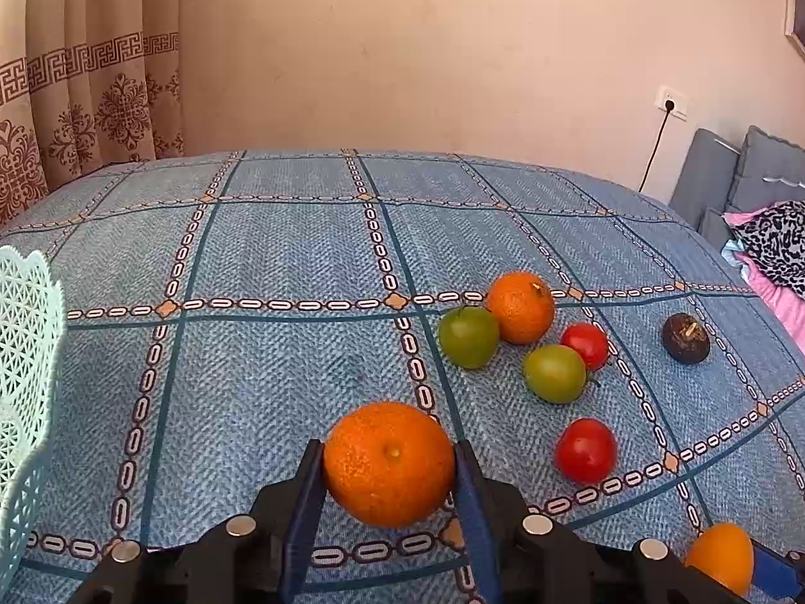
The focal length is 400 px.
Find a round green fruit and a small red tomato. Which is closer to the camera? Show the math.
Round green fruit: at (470, 333), depth ~ 17.9 cm
Small red tomato: at (588, 449), depth ~ 14.0 cm
Depths: 14.0 < 17.9
Answer: small red tomato
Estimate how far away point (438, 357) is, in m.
0.193
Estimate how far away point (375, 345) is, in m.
0.193
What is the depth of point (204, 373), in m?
0.165
